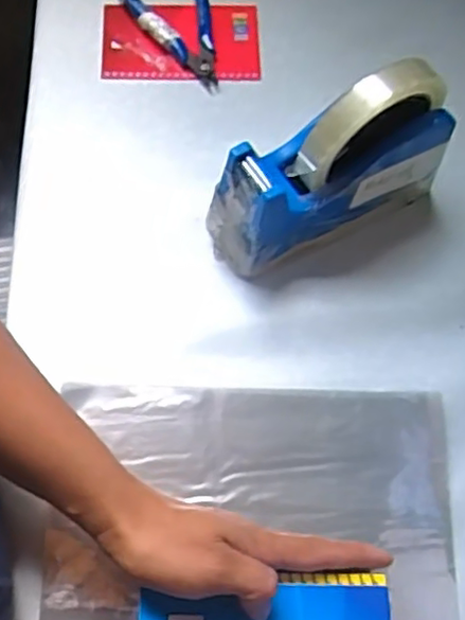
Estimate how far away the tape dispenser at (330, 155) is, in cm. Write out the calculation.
Endpoints: (206, 229), (447, 109)
Real size ≈ 17.9 cm
Apparent size = √((447 − 206)² + (229 − 109)²) = 269 px
Focal length ≈ 660 px
Depth = focal length × real size ÷ apparent size = 660 × 17.9 ÷ 269 = 43.9 cm
